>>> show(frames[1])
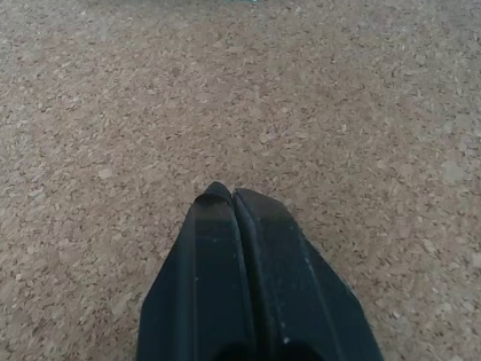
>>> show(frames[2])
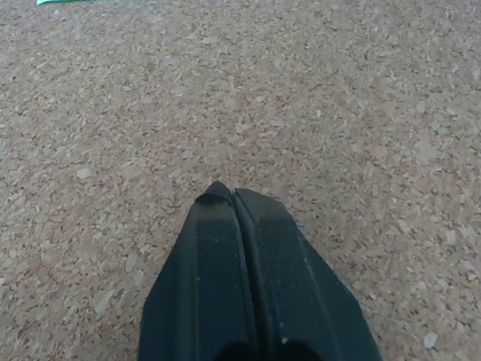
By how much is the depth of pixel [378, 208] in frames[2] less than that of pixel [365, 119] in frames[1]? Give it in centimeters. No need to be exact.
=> 2 centimeters
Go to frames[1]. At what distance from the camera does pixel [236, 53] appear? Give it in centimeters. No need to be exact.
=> roughly 15 centimeters
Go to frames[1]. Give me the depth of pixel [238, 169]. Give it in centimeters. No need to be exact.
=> roughly 12 centimeters
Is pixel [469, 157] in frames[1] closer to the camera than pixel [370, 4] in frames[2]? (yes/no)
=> yes
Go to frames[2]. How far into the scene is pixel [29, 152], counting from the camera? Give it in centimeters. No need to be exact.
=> roughly 12 centimeters
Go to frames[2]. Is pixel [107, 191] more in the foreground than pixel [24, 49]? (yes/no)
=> yes
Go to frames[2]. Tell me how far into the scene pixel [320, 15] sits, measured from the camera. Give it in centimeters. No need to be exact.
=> roughly 16 centimeters
